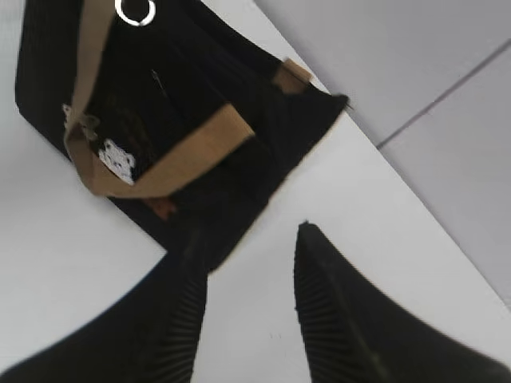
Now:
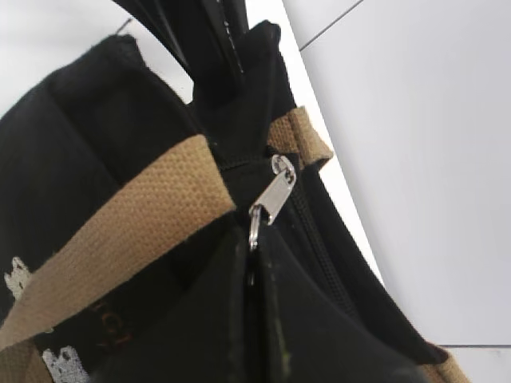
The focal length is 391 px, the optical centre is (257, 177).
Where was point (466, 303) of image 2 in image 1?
[400, 88]
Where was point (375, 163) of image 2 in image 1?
[306, 20]
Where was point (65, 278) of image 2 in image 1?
[82, 85]
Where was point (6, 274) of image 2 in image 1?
[65, 123]
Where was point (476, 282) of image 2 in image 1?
[399, 69]
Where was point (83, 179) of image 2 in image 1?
[67, 28]
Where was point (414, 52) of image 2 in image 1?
out of view
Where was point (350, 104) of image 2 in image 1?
out of view
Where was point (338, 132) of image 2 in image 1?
[274, 12]
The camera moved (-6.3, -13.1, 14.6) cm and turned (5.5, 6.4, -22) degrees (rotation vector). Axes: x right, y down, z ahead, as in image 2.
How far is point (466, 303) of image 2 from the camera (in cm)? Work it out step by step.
In image 1: (400, 88)
Lens distortion: small
Corrected for the turn = (400, 88) rotated by (-5.5, -6.4, 22) degrees = (367, 177)
Shift in y = 177 − 303 = -126 px
Pixels from centre = 177 − 177 = 0 px
Depth = (focal length × move down − pixels from centre × move ahead) / shift = (391 × (-13.1) − 0 × 14.6) / (-126) = (-5122.1 − 0) / (-126) = -5122.1 / (-126) = 40.7 cm
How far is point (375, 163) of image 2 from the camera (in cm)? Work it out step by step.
In image 1: (306, 20)
Lens distortion: small
Corrected for the turn = (306, 20) rotated by (-5.5, -6.4, 22) degrees = (308, 83)
Shift in y = 83 − 163 = -80 px
Pixels from centre = 83 − 177 = -94 px
Depth = (focal length × move down − pixels from centre × move ahead) / shift = (391 × (-13.1) − (-94) × 14.6) / (-80) = (-5122.1 − (-1372.4)) / (-80) = -3749.7 / (-80) = 46.9 cm
